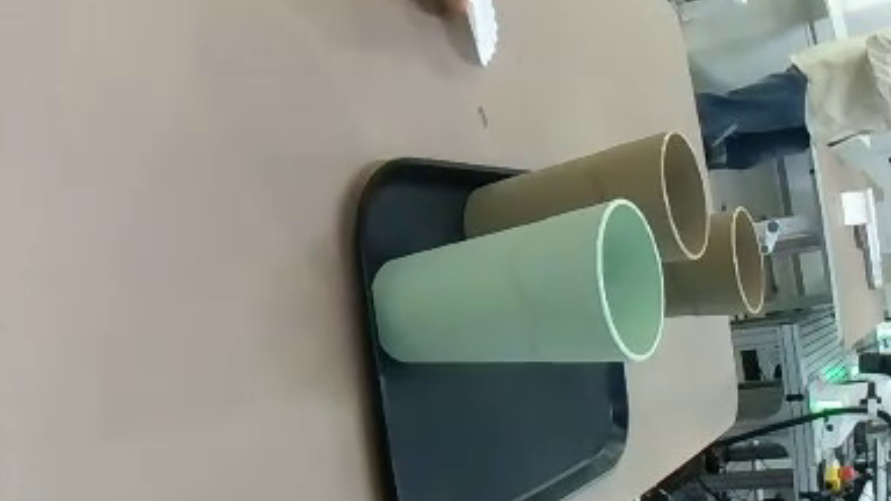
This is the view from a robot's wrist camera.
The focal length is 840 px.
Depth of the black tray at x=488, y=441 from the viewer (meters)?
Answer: 0.588 m
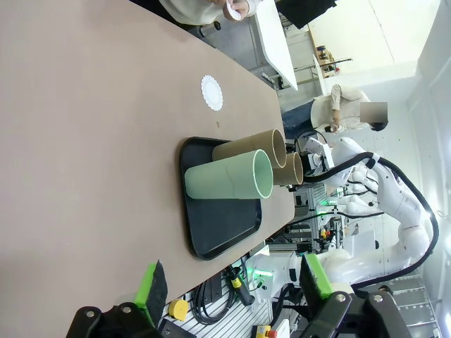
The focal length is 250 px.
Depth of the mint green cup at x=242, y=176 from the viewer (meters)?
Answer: 0.420 m
